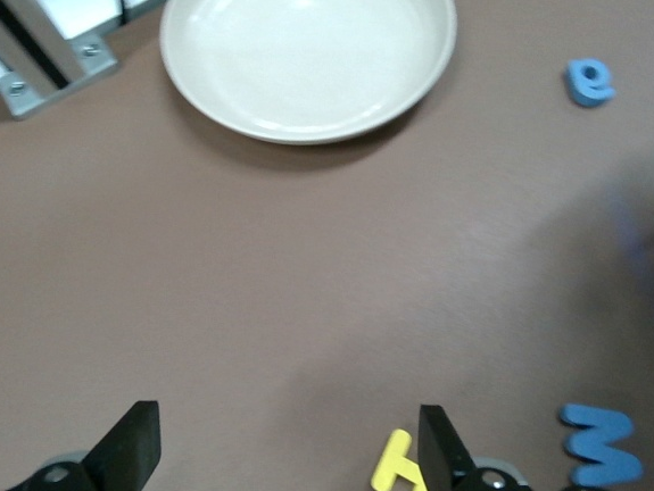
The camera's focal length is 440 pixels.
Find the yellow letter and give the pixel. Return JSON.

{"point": [396, 463]}

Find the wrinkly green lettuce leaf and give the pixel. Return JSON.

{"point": null}

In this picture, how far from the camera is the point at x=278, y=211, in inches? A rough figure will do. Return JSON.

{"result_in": 11}

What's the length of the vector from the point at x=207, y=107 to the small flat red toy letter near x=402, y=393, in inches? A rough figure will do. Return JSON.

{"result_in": null}

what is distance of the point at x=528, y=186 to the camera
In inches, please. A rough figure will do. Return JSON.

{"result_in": 11}

